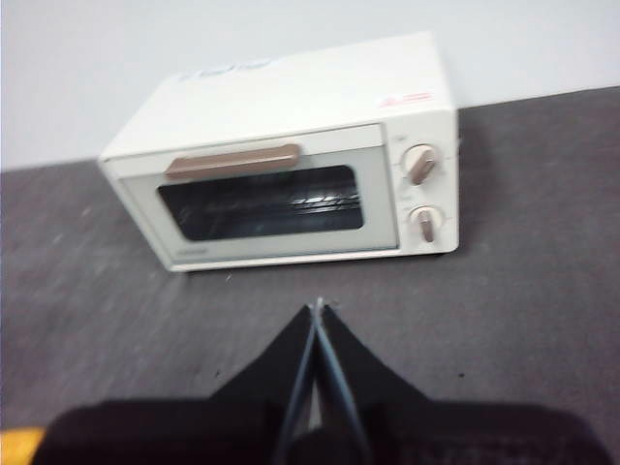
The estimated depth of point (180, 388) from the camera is 45.6 cm.
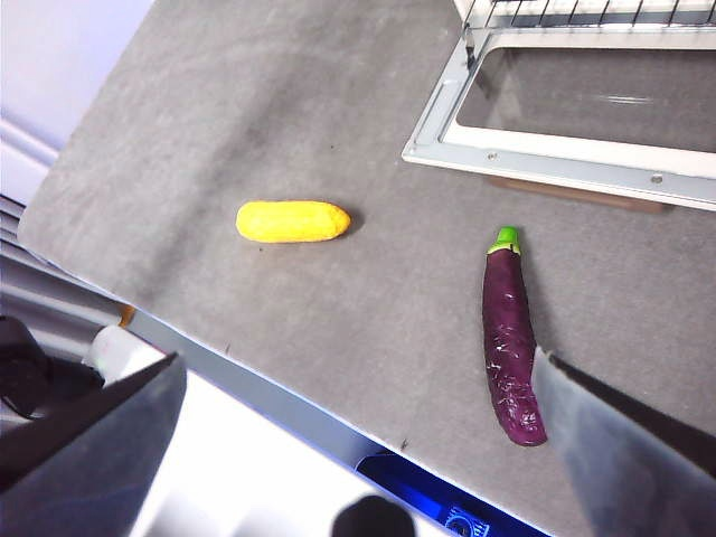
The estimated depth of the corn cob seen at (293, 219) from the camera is 49.0 cm.
